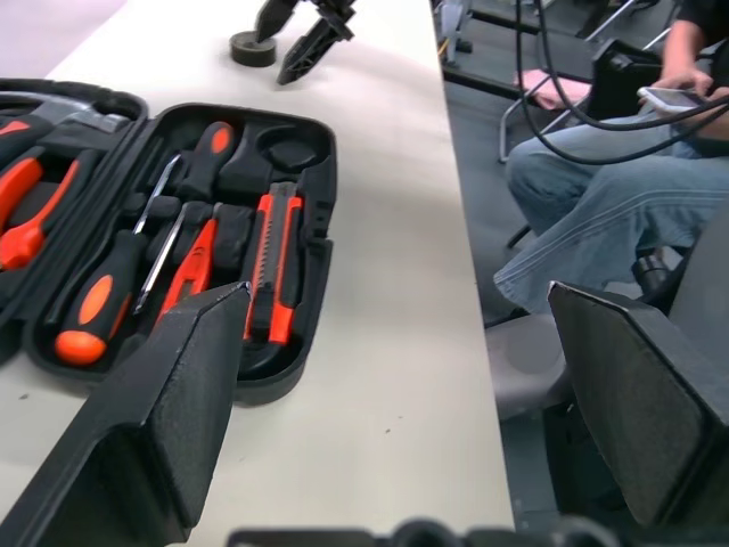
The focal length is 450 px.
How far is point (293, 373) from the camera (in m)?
0.224
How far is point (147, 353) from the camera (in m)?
0.067
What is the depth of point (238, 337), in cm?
9.6
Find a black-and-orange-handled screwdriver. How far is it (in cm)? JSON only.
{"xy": [97, 312], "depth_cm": 22.6}
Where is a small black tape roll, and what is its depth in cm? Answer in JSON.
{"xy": [248, 51], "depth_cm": 42.9}
